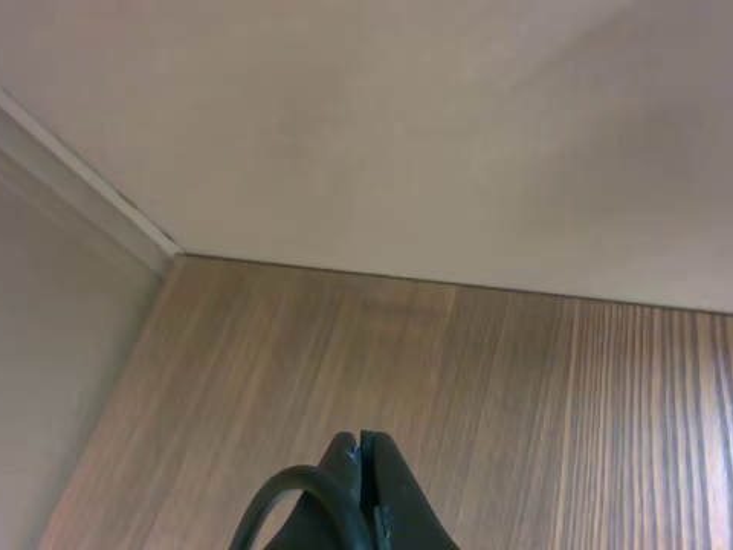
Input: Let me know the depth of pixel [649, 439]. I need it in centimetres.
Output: Roughly 41.6 centimetres.
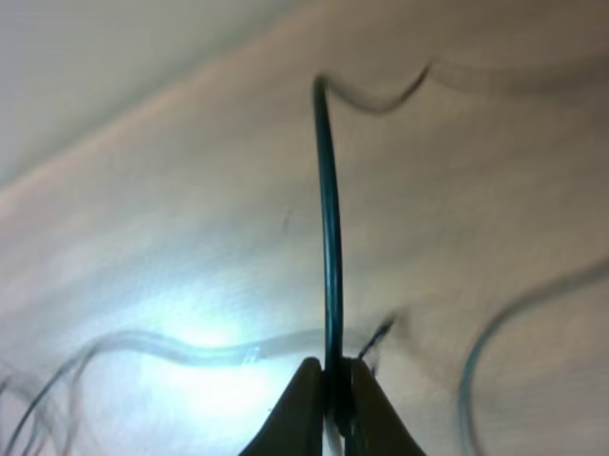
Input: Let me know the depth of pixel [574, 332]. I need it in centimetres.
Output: Roughly 25.0 centimetres.
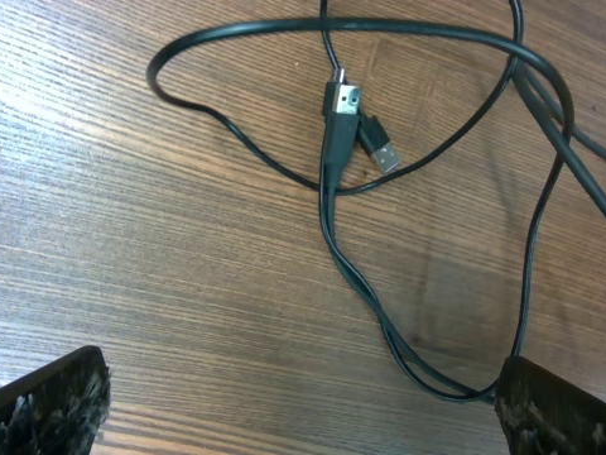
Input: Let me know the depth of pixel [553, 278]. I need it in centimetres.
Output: Roughly 25.2 centimetres.
